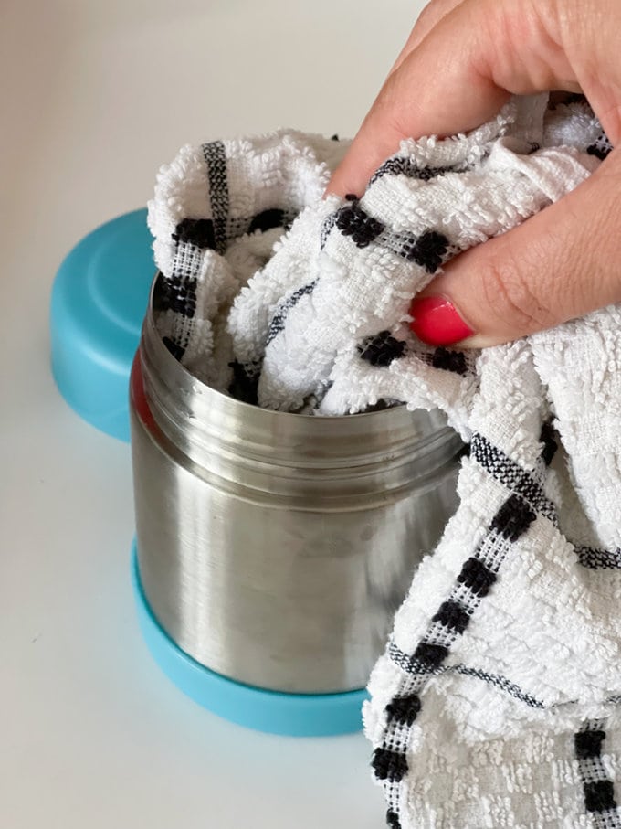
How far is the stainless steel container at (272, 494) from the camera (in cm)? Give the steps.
Edges: (135, 357), (456, 509)
True size: about 10.3 cm
Size in pixels = sqrt((456 - 135)^2 + (509 - 357)^2) = 355 px
Focal length: about 1020 px
Distance from the camera = focal length * true size / size in pixels = 1020 * 10.3 / 355 = 29.6 cm
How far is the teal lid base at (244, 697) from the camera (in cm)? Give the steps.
Edges: (131, 581), (361, 730)
True size: about 9.3 cm
Size in pixels = sqrt((361 - 131)^2 + (730 - 581)^2) = 274 px
Distance from the camera = focal length * true size / size in pixels = 1020 * 9.3 / 274 = 34.6 cm
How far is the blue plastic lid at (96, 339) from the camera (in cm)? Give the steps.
Edges: (140, 209), (104, 433)
True size: about 10.0 cm
Size in pixels = sqrt((140 - 104)^2 + (433 - 209)^2) = 227 px
Distance from the camera = focal length * true size / size in pixels = 1020 * 10.0 / 227 = 44.9 cm
